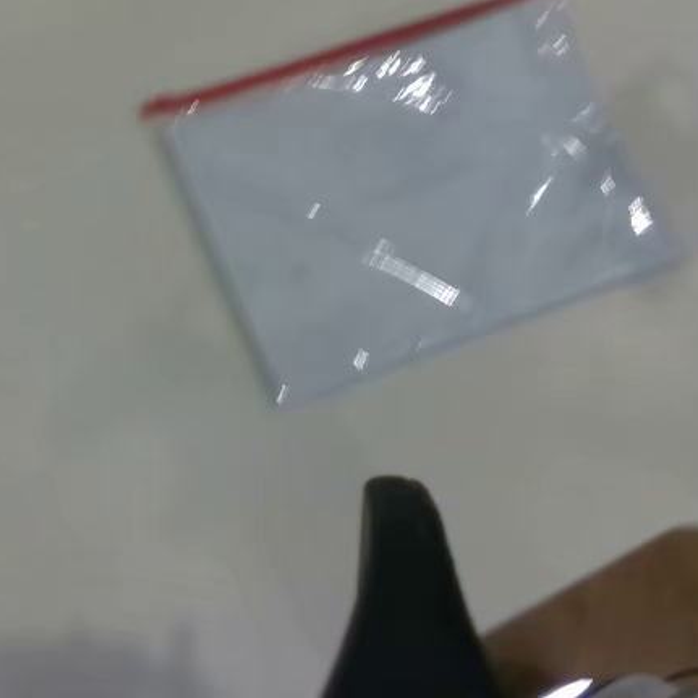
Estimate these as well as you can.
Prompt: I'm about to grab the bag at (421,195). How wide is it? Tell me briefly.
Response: The bag at (421,195): about 0.248 m.

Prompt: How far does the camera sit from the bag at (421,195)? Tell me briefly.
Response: About 0.550 m from the camera.

